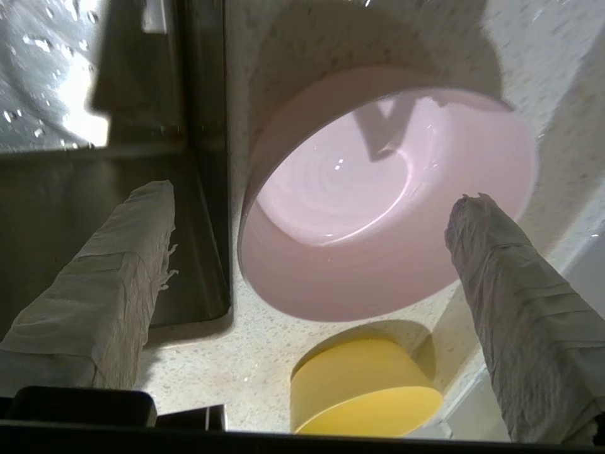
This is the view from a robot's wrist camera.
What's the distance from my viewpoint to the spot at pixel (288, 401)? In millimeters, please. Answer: approximately 358 millimeters
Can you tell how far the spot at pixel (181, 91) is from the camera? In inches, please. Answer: approximately 13.8 inches
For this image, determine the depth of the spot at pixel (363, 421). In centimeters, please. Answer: approximately 36.3 centimeters
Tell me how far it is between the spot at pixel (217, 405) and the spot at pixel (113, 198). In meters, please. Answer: approximately 0.197 meters
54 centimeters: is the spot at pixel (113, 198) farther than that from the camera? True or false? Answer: false
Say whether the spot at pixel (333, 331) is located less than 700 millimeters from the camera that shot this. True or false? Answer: true
